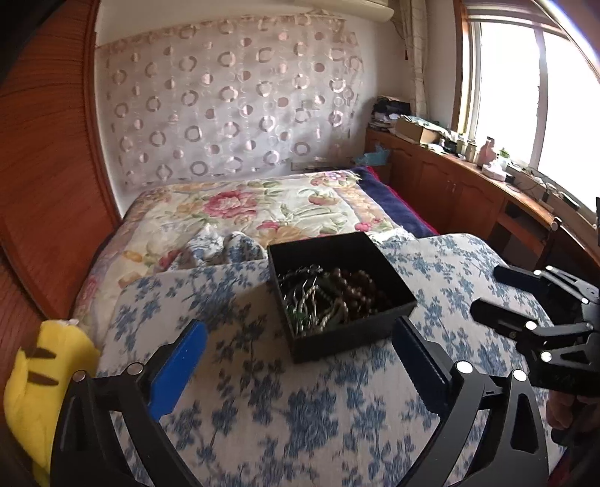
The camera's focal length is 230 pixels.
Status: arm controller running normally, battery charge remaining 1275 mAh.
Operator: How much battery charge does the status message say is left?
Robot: The status message says 1275 mAh of charge is left.
Operator: how far away is the blue-flowered cover at x=300, y=412 from the floral quilt at x=263, y=210
Tell me briefly.
Robot: 95.2 centimeters
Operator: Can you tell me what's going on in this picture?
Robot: A bedroom is seen from behind gripper jaws, with an open dark box of beaded items resting on a blue-and-white floral cover in front of a bed by a window.
Operator: am i right that the blue-flowered cover at x=300, y=412 is further from camera than the point at x=473, y=154
(yes/no)
Robot: No
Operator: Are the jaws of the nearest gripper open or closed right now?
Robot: Wide open
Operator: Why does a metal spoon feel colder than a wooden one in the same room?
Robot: Metal conducts heat away from your hand faster than wood does, so it feels colder.
Operator: Measure the straight-line distance from the black open box at x=379, y=259 to the point at x=328, y=126. Tell me briefly.
Robot: Just about 199.5 centimeters.
Operator: Identify whichever of the black open box at x=379, y=259 and the floral quilt at x=263, y=210 lies farther from the camera. Tell me briefly.
Robot: The floral quilt is deeper.
